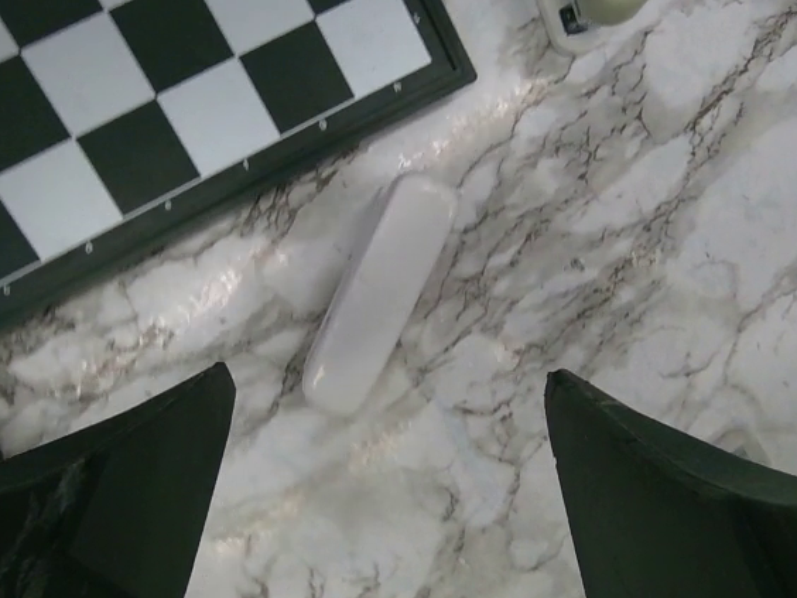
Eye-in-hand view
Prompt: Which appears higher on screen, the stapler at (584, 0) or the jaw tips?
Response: In the shot, the stapler at (584, 0) appears higher than the jaw tips.

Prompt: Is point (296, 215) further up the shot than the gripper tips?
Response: Yes.

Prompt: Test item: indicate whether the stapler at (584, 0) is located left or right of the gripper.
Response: Easy: right.

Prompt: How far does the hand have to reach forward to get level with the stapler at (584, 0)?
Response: 15.7 centimetres more.

